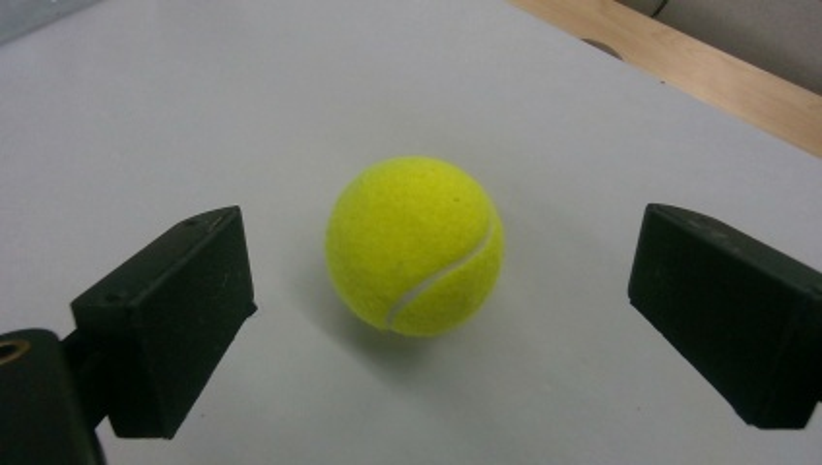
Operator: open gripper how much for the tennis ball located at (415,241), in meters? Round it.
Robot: about 0.06 m
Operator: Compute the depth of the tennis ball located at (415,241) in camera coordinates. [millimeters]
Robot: about 133 mm
